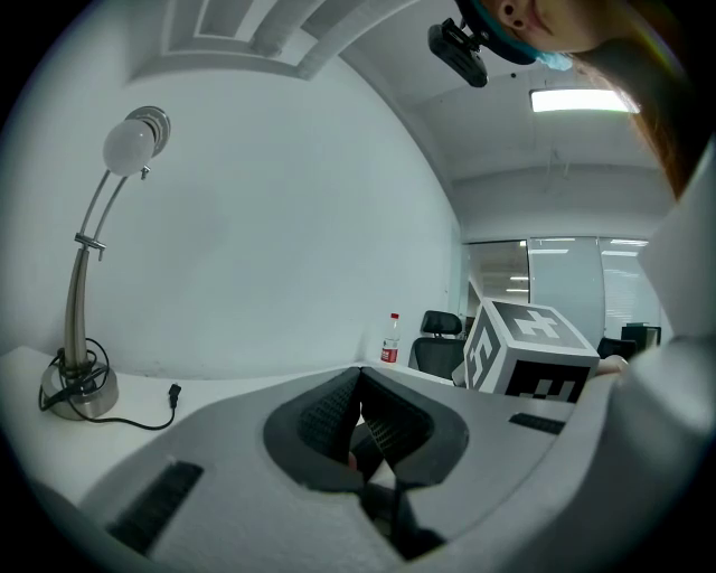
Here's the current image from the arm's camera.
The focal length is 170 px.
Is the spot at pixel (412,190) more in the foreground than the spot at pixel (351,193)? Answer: no
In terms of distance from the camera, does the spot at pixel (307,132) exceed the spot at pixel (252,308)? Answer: yes
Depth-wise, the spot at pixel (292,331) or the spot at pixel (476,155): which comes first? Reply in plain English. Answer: The spot at pixel (292,331) is in front.
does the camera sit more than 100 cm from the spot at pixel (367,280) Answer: no
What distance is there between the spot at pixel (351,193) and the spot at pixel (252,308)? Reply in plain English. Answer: About 54.1 cm.
